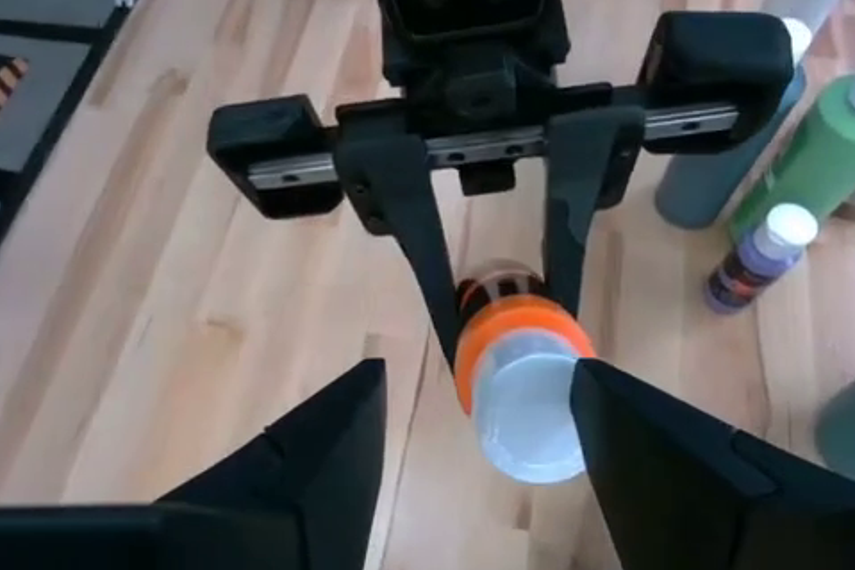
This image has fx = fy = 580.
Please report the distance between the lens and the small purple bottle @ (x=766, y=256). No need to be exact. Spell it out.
thirty-four centimetres
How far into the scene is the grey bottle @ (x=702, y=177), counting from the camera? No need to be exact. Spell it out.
thirty-nine centimetres
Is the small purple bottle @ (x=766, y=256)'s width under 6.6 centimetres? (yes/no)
yes
